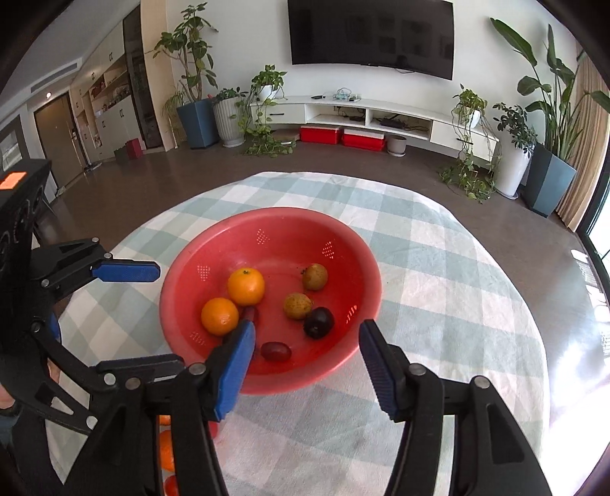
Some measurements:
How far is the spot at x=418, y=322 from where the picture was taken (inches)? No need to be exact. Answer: 9 in
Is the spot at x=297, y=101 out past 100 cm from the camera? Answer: yes
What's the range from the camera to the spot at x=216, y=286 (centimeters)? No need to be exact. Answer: 24 cm
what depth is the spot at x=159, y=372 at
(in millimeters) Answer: 105 mm
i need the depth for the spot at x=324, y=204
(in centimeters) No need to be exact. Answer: 36 cm
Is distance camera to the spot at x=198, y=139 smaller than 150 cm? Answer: no
